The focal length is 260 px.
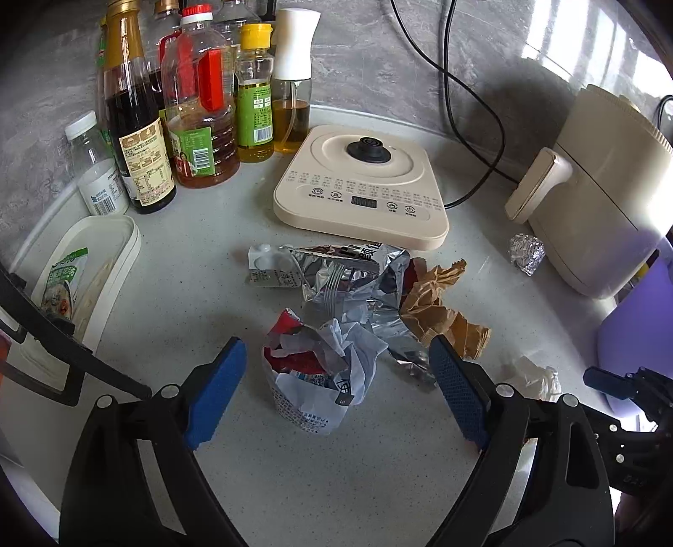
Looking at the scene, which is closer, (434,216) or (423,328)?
(423,328)

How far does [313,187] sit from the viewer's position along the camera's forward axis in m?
0.238

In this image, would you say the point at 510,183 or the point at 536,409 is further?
the point at 510,183

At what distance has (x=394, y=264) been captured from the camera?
0.521ft

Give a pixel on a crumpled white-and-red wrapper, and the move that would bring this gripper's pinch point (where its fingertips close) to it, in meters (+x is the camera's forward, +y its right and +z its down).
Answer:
(319, 375), offset (-0.024, -0.007, 0.011)

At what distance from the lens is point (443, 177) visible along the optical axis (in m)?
0.345

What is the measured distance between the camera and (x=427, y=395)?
158 mm

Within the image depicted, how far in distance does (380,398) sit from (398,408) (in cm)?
1.4

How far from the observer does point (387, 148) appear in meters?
0.315

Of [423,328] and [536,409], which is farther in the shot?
[423,328]

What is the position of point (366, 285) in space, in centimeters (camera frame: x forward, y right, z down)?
(14.6, 1.7, 0.9)

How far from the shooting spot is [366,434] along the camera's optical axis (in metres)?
0.138

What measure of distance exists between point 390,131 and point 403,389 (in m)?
0.348

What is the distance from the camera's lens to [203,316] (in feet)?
0.570

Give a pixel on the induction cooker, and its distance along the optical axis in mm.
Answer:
[362,185], 253 mm

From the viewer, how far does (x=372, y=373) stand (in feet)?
0.433

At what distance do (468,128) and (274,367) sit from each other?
1.367 ft

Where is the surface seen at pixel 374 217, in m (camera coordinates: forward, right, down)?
(0.222, 0.033, -0.046)

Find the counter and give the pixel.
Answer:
[337, 484]

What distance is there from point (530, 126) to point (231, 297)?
485 mm
